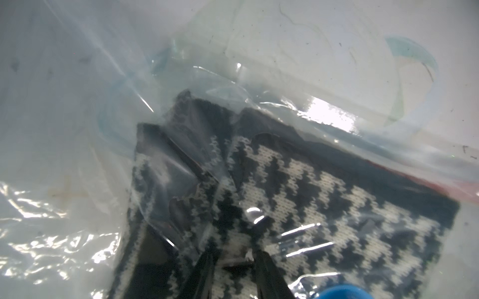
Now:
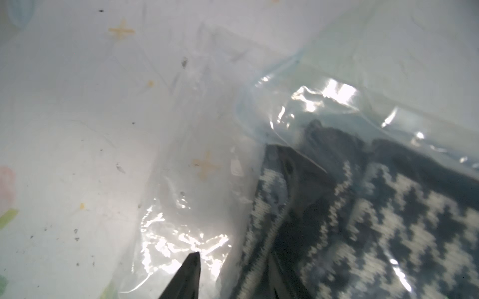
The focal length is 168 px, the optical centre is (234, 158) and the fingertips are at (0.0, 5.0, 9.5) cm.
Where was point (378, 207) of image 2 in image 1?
[238, 183]
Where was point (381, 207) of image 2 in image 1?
[242, 182]
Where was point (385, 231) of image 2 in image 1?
[247, 206]
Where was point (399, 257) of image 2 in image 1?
[262, 229]
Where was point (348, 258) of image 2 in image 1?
[214, 236]
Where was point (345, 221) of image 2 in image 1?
[212, 200]
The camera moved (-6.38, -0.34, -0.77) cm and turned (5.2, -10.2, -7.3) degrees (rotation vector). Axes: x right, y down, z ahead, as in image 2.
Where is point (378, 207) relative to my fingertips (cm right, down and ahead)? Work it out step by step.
In image 1: (238, 183)
Lens distortion: small
Corrected for the turn = (238, 183) rotated by (-5.2, 10.2, 7.3) degrees = (264, 202)
Shift in x = 264 - 378 = -114 px
Pixels from centre = 264 - 234 = 30 px
Depth = (focal length · move right - pixels from centre · move ahead) / shift = (168 · (-6.38) - 30 · (-0.77)) / (-114) = (-1071.84 - (-23.1)) / (-114) = -1048.74 / (-114) = 9.2 cm
Right of the camera ≈ 7.9 cm
Down from the camera ≈ 2.5 cm
From the fingertips = (right, down, depth) - fingertips = (7.9, 2.5, 9.2) - (0.0, 5.0, 9.5) = (7.9, -2.5, -0.3) cm
Between the fingers? no
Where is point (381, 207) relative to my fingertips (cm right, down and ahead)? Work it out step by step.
In image 1: (242, 182)
Lens distortion: small
Corrected for the turn = (242, 182) rotated by (-5.2, 10.2, 7.3) degrees = (269, 201)
Shift in x = 269 - 381 = -112 px
Pixels from centre = 269 - 234 = 35 px
Depth = (focal length · move right - pixels from centre · move ahead) / shift = (168 · (-6.38) - 35 · (-0.77)) / (-112) = (-1071.84 - (-26.95)) / (-112) = -1044.89 / (-112) = 9.3 cm
Right of the camera ≈ 8.2 cm
Down from the camera ≈ 2.5 cm
From the fingertips = (right, down, depth) - fingertips = (8.2, 2.5, 9.3) - (0.0, 5.0, 9.5) = (8.2, -2.5, -0.2) cm
Between the fingers? no
